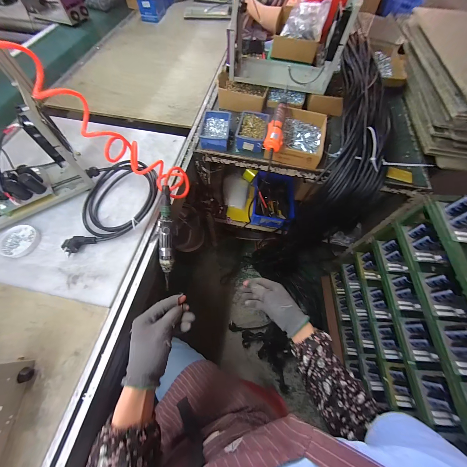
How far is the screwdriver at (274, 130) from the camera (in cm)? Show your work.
Edges: (285, 100), (267, 170)
Real size across the view ≈ 22.7 cm
Size in pixels = √((285 − 267)² + (170 − 100)²) = 72 px
Focal length ≈ 200 px
Depth = focal length × real size ÷ size in pixels = 200 × 22.7 ÷ 72 = 63.1 cm
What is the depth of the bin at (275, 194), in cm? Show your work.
Edges: (272, 172), (272, 228)
Real size across the view ≈ 28.1 cm
Size in pixels = 228 − 172 = 56 px
Depth = focal length × real size ÷ size in pixels = 200 × 28.1 ÷ 56 = 100.4 cm
